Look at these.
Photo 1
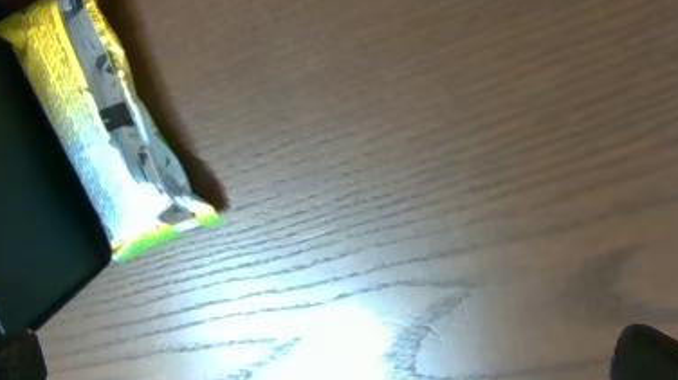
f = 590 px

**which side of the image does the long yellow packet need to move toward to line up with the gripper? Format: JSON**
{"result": "right"}

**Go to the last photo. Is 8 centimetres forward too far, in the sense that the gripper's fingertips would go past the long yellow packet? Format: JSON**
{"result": false}

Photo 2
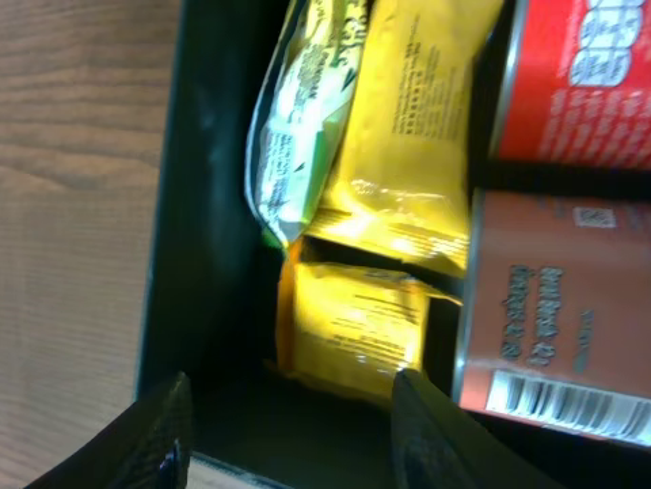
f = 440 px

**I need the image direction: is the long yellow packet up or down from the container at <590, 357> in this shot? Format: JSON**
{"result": "up"}

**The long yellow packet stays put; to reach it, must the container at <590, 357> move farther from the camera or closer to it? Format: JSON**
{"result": "farther"}

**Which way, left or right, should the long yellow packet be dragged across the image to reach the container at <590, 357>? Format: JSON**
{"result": "right"}

